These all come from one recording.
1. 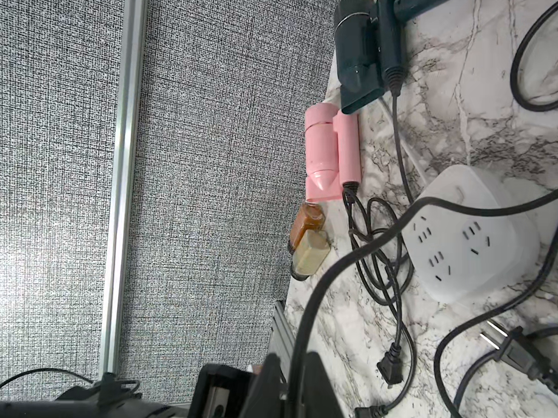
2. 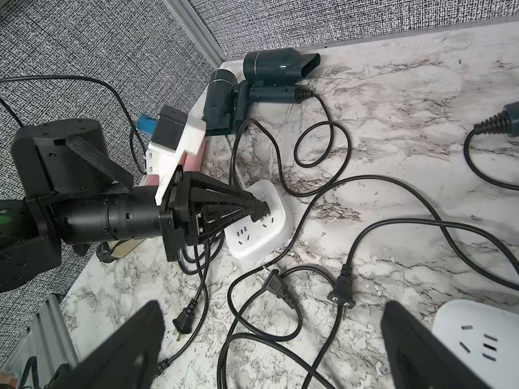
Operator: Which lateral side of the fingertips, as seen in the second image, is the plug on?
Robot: Right
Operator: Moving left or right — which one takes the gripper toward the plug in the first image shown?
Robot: Right
